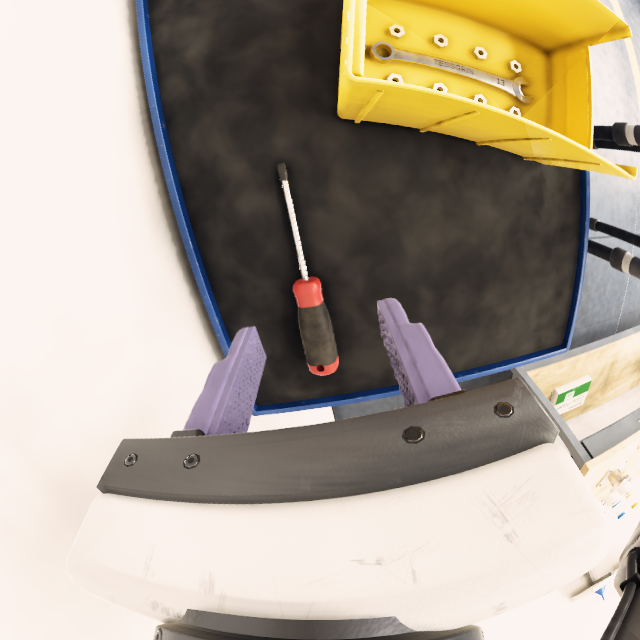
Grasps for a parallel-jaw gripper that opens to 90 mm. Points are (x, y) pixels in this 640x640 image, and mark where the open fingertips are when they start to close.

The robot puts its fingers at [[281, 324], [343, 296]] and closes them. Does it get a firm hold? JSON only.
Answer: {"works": true}

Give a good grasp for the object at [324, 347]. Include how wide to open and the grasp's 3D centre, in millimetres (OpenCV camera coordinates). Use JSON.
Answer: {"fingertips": [[281, 275], [329, 267]], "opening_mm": 46, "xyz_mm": [-14, -47, 284]}

